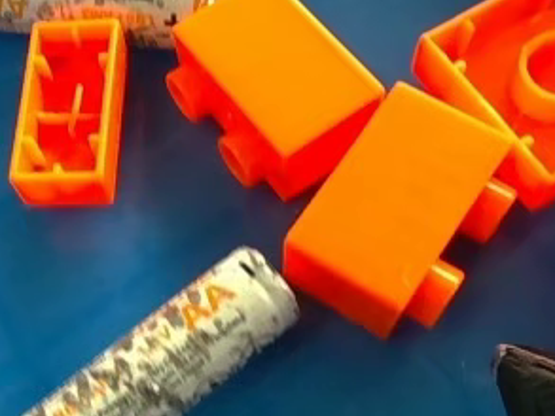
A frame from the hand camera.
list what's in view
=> Four orange toy bricks, a worn AA battery, part of another similar worn cylinder, and a dark tip at the lower right edge.
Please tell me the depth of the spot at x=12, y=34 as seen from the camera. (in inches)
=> about 5.7 inches
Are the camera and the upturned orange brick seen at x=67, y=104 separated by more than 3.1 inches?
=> yes
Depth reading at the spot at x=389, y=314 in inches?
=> about 4.1 inches
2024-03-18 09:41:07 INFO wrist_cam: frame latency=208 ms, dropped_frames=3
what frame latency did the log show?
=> The log showed a frame latency of 208 ms.
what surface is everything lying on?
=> A smooth blue surface
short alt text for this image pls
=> Orange toy bricks and worn batteries on blue
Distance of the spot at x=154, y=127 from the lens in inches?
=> about 5.2 inches
